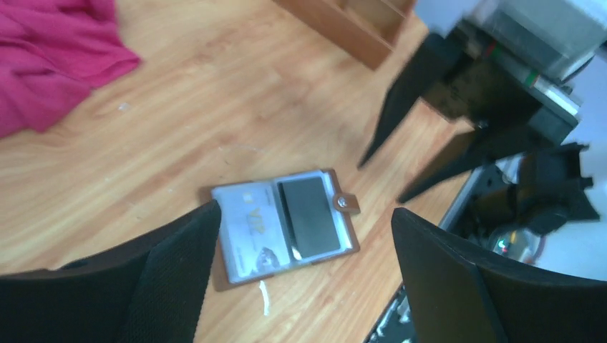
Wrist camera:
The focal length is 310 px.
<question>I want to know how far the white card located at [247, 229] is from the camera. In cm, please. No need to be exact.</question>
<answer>The depth is 31 cm.</answer>
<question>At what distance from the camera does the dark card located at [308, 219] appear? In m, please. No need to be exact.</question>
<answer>Its depth is about 0.33 m.</answer>
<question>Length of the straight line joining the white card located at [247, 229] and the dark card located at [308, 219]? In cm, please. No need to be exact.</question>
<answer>My estimate is 7 cm.</answer>
